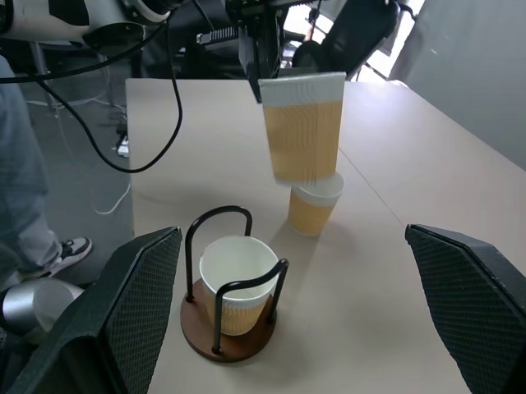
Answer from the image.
The tan paper cup at (302, 106) width in m? Answer in JSON. -> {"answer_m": 0.060}
Which is closer to the camera if you compare the holder and the tan paper cup at (302, 106)? Answer in JSON. -> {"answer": "tan paper cup"}
